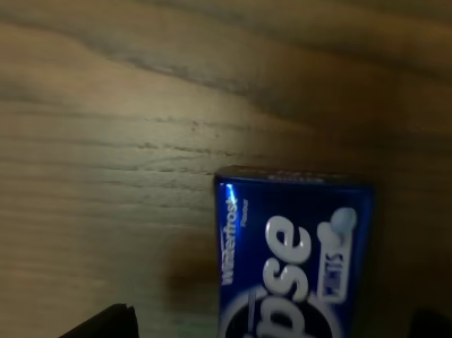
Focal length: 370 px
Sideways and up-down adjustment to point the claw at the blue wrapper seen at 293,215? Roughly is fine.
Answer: Translate 0 centimeters to the right and 3 centimeters up.
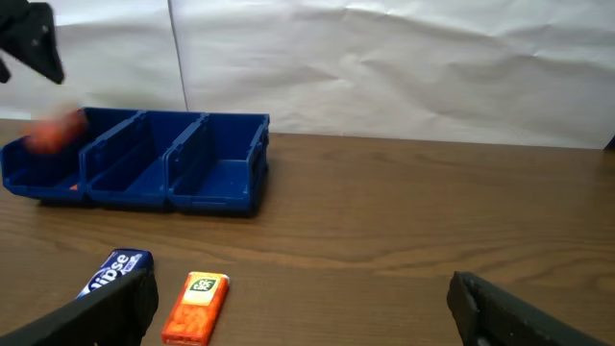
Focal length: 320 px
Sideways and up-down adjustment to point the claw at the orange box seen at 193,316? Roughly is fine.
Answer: Translate 9 centimeters to the left and 15 centimeters down.
